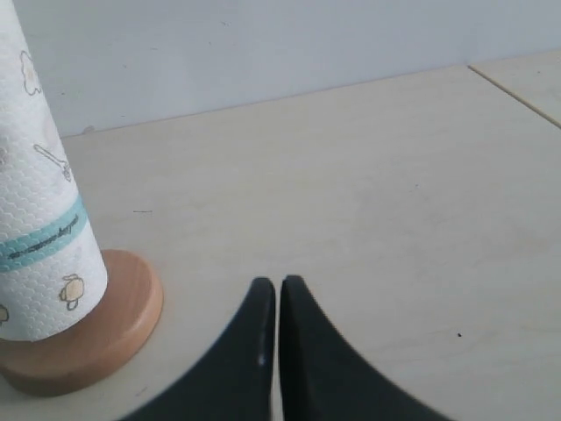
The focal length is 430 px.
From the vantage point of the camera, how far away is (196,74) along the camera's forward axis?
641 mm

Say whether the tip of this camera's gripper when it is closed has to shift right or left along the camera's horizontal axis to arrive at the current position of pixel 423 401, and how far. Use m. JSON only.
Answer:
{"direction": "right", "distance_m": 0.088}

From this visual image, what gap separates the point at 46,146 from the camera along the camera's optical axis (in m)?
0.241

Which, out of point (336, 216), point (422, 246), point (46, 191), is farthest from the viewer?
point (336, 216)

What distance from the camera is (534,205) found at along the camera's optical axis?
397 millimetres

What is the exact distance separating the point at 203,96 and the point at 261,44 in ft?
0.387

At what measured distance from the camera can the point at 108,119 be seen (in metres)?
0.659

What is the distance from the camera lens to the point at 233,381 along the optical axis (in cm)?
6.9

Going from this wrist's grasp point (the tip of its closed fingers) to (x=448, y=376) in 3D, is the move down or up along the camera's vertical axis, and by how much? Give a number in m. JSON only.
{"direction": "down", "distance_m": 0.083}

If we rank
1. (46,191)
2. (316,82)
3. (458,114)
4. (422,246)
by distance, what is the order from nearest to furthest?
(46,191) < (422,246) < (458,114) < (316,82)

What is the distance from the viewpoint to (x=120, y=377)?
1.001 feet

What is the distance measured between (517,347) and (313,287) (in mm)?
146

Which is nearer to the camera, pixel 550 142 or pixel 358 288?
pixel 358 288

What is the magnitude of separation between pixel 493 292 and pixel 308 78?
447 millimetres

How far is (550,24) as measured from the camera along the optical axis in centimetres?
68.5

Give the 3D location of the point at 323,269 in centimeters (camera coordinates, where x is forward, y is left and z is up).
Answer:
(36.5, -3.8, -6.5)

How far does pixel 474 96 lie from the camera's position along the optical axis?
0.602 metres

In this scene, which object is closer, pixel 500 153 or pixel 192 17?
pixel 500 153

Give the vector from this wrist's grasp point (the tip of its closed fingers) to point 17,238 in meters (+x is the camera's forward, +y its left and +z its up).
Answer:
(0.122, 0.144, 0.007)

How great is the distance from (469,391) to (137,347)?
0.229m

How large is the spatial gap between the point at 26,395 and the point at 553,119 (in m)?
0.593

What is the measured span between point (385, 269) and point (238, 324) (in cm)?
28.4

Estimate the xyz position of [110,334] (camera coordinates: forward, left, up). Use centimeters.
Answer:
(31.3, 12.1, -10.2)

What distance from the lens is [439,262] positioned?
354 mm

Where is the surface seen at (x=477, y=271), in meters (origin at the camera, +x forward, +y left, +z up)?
(0.341, -0.155, -0.062)

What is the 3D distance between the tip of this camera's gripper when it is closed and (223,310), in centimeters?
23.5
